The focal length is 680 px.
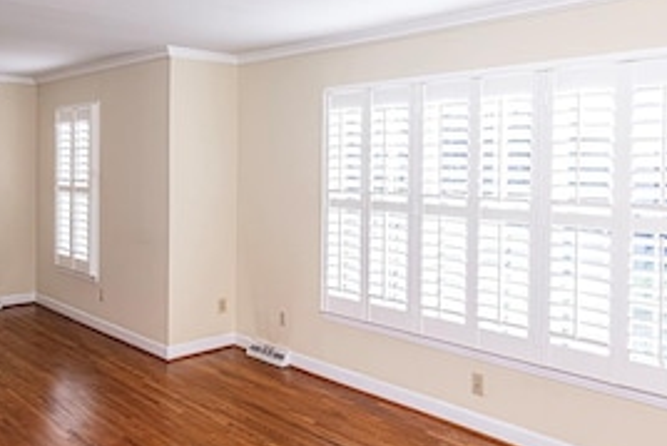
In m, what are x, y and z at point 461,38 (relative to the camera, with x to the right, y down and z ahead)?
(0.79, -1.15, 4.09)

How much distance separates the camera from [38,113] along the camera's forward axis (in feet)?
24.5

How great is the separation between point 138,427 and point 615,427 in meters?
2.74

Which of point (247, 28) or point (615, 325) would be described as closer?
point (615, 325)

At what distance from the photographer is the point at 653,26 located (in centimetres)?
322

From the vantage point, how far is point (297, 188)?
211 inches

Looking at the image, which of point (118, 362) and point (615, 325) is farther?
point (118, 362)

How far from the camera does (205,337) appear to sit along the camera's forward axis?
5884 millimetres

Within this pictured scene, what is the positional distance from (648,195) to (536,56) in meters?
1.00

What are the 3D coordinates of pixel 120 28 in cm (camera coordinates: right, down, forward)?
(-146, -135, 461)

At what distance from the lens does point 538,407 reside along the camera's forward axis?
12.8 feet

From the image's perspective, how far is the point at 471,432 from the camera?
4.22 meters

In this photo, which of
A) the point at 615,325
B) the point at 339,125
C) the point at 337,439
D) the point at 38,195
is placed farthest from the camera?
the point at 38,195

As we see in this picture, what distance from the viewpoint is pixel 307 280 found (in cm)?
535

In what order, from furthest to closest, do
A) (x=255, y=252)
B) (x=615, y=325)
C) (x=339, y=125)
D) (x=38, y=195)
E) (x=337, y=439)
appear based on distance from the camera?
1. (x=38, y=195)
2. (x=255, y=252)
3. (x=339, y=125)
4. (x=337, y=439)
5. (x=615, y=325)

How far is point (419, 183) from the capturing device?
4409 millimetres

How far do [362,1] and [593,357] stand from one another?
2265 millimetres

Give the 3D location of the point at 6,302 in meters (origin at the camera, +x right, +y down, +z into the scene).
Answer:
(-3.49, 0.81, 7.49)

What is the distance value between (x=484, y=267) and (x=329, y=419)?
1386 millimetres

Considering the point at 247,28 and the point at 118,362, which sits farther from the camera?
the point at 118,362

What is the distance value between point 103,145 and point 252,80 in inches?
65.0

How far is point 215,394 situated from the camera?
488 cm

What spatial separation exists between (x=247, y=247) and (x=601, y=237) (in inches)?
127
